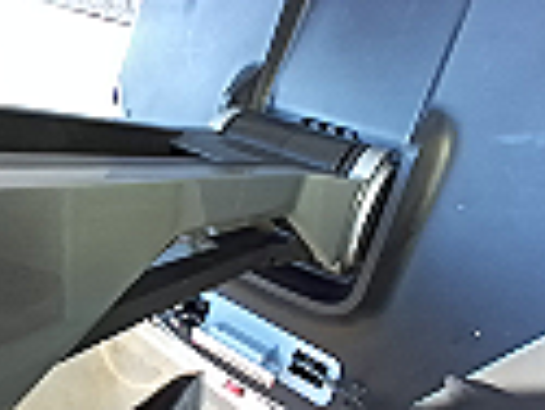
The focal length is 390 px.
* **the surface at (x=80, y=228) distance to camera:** 12.2 centimetres
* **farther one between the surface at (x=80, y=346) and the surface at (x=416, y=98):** The surface at (x=416, y=98)
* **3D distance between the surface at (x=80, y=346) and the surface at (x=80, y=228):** 5.1 centimetres
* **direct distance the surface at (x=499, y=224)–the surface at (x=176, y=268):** 30.1 centimetres
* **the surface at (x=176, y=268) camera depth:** 21.5 centimetres
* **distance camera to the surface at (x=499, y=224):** 36.4 centimetres
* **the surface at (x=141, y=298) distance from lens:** 18.4 centimetres
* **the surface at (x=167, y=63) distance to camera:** 53.4 centimetres
